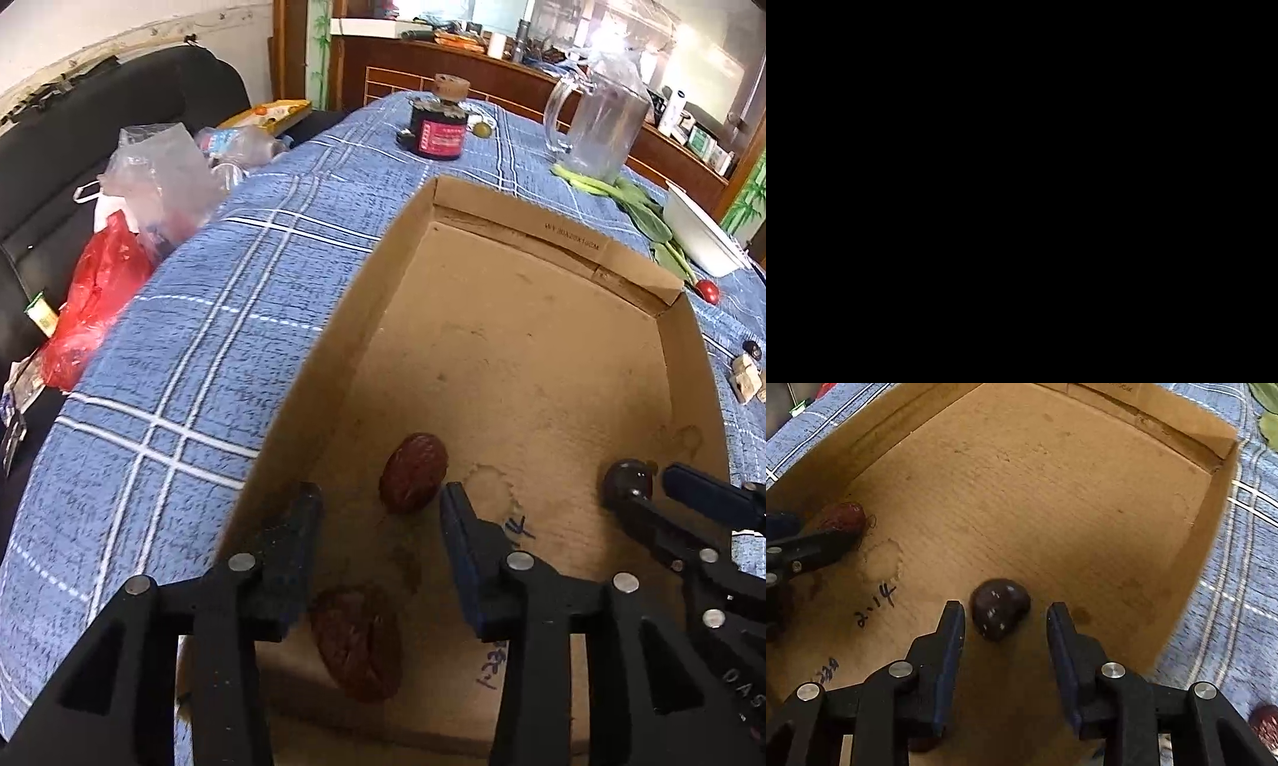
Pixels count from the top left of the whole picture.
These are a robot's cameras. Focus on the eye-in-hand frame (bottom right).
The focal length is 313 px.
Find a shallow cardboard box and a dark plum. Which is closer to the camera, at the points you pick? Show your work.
Shallow cardboard box: pixel (1038, 463), depth: about 18.8 cm
Dark plum: pixel (1000, 607), depth: about 12.3 cm
Depths: 12.3 < 18.8
Closer: dark plum
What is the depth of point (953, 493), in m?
0.181
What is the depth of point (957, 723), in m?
0.115
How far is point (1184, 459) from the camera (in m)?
0.184
